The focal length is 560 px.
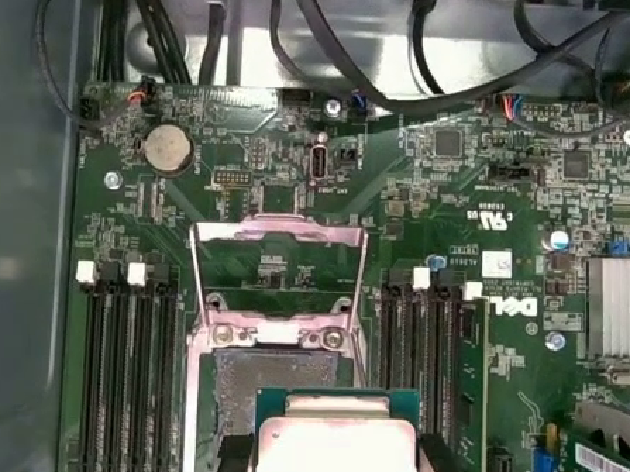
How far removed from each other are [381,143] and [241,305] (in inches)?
3.68

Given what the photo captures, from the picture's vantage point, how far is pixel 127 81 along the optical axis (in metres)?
0.261

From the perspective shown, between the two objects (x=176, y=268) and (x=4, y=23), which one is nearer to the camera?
(x=4, y=23)

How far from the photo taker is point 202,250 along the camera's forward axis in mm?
240

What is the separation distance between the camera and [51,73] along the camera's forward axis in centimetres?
20.8

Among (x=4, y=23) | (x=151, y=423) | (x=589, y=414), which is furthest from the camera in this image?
(x=151, y=423)

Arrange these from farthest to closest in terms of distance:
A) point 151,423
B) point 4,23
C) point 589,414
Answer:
point 151,423
point 589,414
point 4,23

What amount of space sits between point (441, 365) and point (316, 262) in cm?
6.9

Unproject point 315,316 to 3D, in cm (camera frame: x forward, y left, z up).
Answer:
(23.5, 0.0, -3.4)

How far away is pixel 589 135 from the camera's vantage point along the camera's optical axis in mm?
252

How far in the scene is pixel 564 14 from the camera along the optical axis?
10.65 inches

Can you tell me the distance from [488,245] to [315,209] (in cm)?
7.8

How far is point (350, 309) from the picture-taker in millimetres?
240

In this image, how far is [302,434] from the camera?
147 millimetres

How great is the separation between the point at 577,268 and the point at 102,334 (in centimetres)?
20.7

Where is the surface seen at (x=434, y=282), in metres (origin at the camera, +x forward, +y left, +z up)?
(0.232, -0.049, -0.019)

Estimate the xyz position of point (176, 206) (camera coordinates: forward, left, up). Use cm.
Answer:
(24.1, 6.0, 1.3)

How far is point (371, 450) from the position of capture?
14.6cm

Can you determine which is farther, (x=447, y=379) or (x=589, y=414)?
(x=447, y=379)

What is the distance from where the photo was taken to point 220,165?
243 mm

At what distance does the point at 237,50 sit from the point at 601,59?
0.535 feet

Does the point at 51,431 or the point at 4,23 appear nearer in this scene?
the point at 4,23

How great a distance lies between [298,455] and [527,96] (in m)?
0.196
